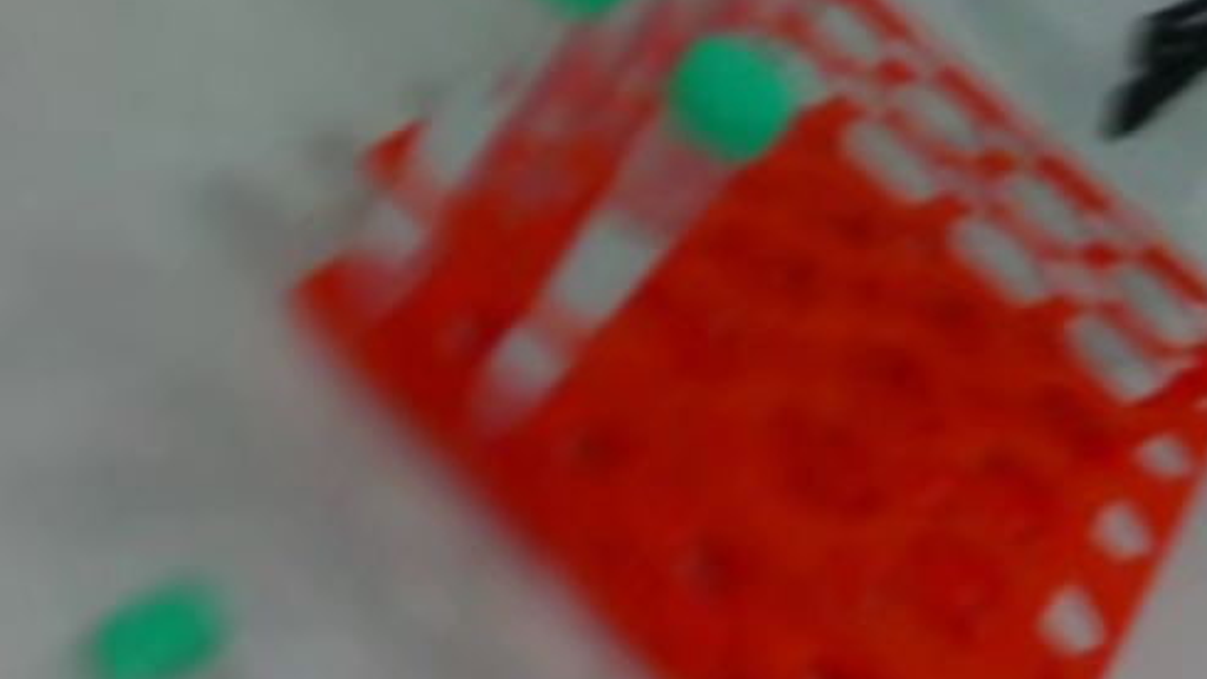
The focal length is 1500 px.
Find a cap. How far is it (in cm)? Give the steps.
Position in the image: (729, 95)
Edges: (685, 57), (778, 134)
Span in the image = √((778 − 685)² + (134 − 57)²) = 121 px
True span ≈ 2.0 cm
Distance from the camera = focal length × true span / span in the image = 1500 × 2.0 / 121 = 24.8 cm
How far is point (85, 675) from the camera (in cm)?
25.5
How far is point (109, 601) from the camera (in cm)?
26.5
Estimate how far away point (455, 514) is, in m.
0.313
